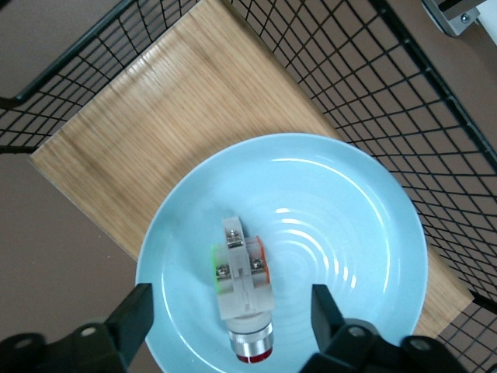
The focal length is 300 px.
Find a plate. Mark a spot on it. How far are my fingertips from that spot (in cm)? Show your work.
Where the fingertips would meet: at (232, 303), depth ≈ 16.4 cm
Plate: at (334, 219), depth ≈ 20.2 cm
Forward = object depth - fingertip depth = 20.2 - 16.4 = 3.8 cm
Right of the fingertips ≈ 6.6 cm
Down from the fingertips ≈ -4.2 cm
Straight-line distance = √(forward² + right² + down²) = √(3.8² + 6.6² + (-4.2)²) = 8.7 cm
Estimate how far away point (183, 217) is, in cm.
18.5
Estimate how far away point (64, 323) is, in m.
0.336
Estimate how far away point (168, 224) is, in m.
0.180
